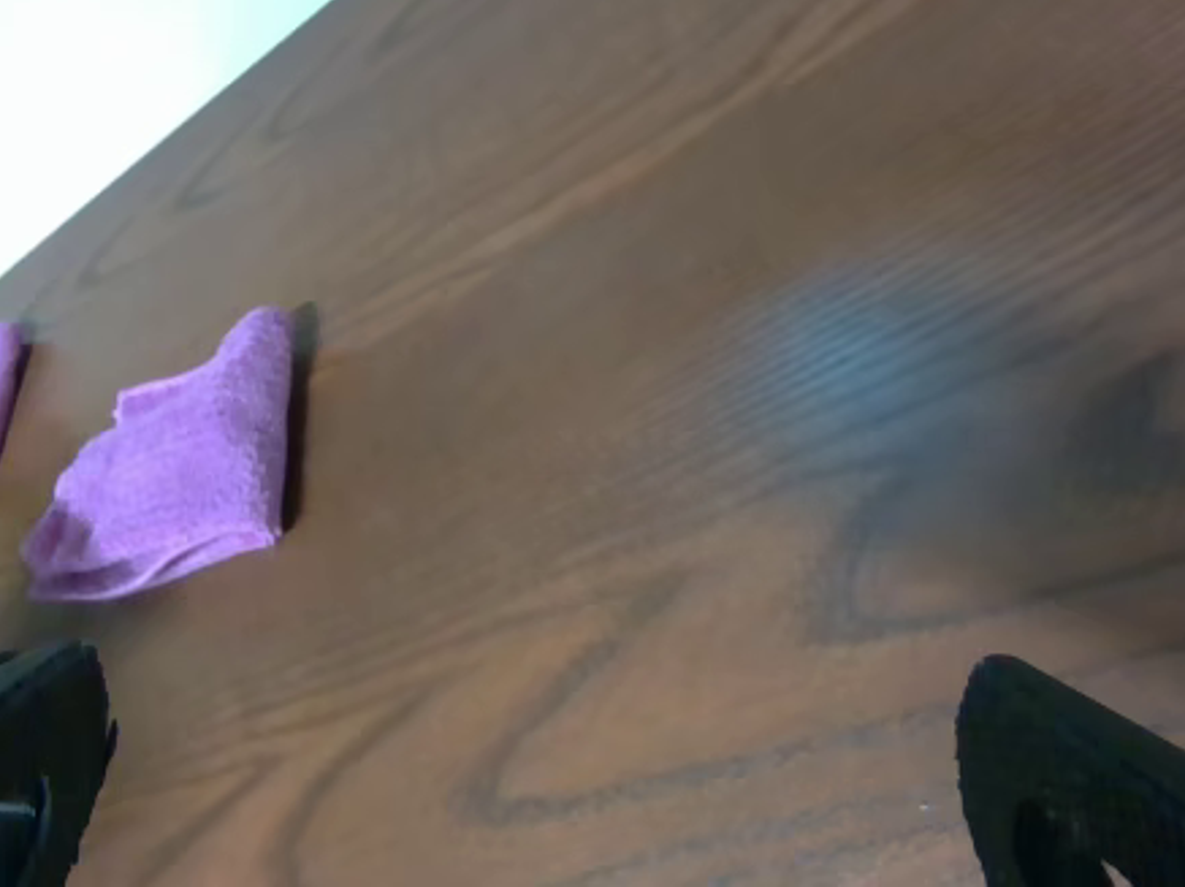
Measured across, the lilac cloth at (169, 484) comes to 15.7 centimetres.
